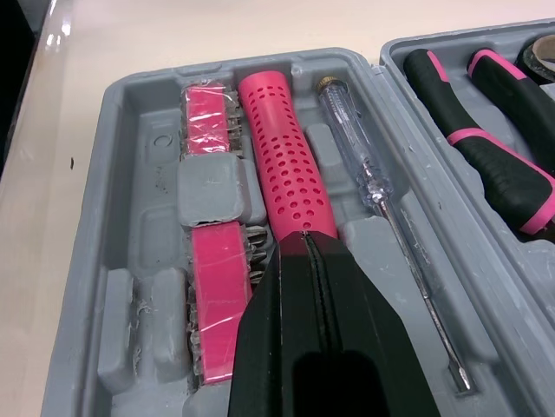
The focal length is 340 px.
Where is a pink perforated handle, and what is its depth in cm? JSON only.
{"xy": [282, 166], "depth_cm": 12.1}
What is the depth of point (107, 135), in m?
0.14
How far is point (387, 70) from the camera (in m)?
0.15
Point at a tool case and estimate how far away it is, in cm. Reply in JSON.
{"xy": [140, 96], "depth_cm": 15.4}
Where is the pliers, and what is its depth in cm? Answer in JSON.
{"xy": [494, 148], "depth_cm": 11.8}
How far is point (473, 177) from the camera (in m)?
0.12
